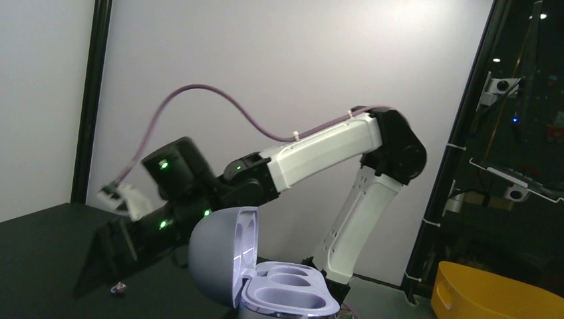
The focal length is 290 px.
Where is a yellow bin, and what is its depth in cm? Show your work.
Location: (486, 298)
Opposite edges: (433, 290), (544, 290)
Size in the image = 544 - 433 = 111 px
True size ≈ 27.4 cm
Depth = focal length · true size / size in the image = 290 · 27.4 / 111 = 71.6 cm
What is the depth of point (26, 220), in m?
0.705
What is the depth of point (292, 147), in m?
0.412
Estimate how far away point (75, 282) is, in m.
0.537
